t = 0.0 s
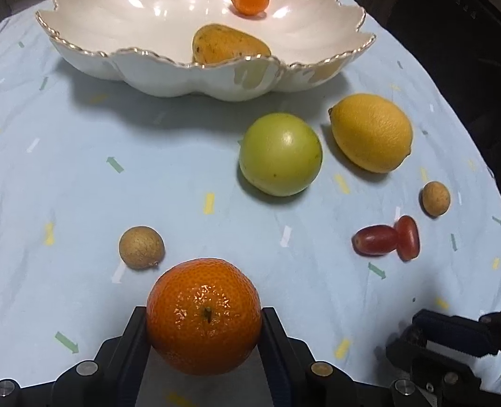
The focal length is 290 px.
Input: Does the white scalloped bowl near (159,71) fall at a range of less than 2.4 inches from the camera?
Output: no
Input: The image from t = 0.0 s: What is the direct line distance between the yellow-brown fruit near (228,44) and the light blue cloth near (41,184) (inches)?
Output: 6.3 inches
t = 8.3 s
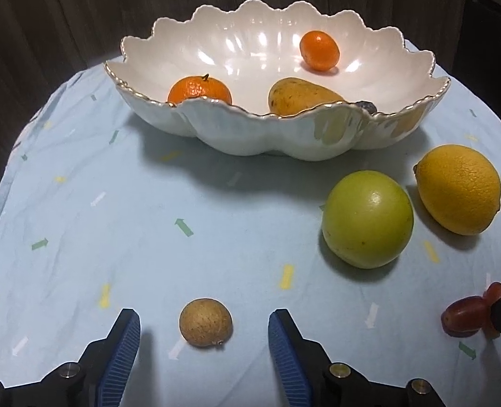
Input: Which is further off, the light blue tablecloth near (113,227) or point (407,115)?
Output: the light blue tablecloth near (113,227)
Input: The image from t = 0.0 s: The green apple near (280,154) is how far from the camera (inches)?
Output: 6.0 inches
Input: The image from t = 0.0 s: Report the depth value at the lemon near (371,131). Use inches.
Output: 6.9 inches
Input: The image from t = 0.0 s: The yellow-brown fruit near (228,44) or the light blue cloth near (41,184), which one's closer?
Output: the light blue cloth
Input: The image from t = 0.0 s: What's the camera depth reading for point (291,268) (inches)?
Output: 6.4 inches
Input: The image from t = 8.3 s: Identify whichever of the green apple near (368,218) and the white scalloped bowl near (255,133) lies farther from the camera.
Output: the white scalloped bowl
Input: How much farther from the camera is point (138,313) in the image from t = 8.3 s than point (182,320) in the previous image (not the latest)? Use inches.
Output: 1.6 inches
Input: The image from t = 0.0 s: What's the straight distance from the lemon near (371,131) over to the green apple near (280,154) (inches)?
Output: 2.8 inches
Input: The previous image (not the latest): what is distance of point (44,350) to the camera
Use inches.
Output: 4.3 inches
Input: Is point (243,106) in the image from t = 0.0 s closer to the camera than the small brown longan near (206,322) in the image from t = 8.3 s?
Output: no
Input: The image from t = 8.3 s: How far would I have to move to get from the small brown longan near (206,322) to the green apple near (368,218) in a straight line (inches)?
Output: 3.3 inches
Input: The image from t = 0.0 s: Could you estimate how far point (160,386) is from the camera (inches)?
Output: 4.6 inches
